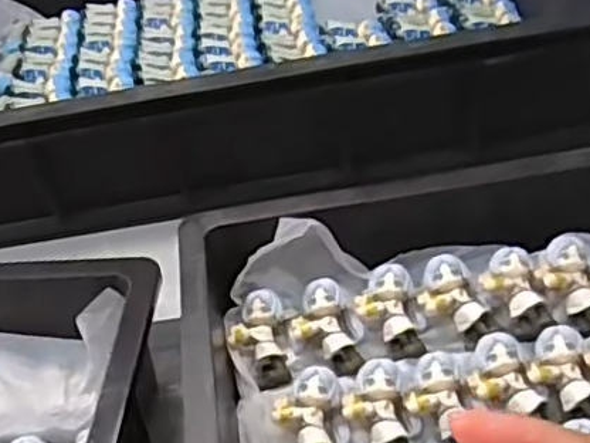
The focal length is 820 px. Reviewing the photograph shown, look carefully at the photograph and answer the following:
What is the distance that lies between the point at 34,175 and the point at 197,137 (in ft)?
0.42

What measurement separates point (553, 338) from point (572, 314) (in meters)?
0.04

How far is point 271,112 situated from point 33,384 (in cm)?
26.7

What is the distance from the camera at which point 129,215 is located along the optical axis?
65.3 cm

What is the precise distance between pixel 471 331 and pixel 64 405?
0.25 meters

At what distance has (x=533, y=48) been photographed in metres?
0.62

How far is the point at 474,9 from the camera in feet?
2.59

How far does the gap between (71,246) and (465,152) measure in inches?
12.64

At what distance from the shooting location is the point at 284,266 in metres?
0.54

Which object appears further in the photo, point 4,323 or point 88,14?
point 88,14

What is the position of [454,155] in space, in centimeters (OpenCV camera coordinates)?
(12.5, -5.2, 65.5)

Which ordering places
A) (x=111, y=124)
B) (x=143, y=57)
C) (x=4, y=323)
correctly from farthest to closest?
(x=143, y=57) > (x=111, y=124) > (x=4, y=323)

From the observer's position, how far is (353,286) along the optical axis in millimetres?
534

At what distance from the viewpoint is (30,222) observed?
2.097ft

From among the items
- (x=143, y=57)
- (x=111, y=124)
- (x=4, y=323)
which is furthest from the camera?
(x=143, y=57)

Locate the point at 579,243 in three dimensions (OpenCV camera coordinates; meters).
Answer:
(0.177, 0.014, 0.524)

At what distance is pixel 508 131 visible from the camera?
0.65m

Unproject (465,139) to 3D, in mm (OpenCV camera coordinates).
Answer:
(133, -64, 648)

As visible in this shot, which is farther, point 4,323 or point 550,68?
point 550,68

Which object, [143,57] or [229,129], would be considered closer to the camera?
[229,129]

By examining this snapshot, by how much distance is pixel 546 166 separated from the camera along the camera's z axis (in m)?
0.53

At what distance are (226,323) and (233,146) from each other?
0.17 m

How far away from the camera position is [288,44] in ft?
2.54
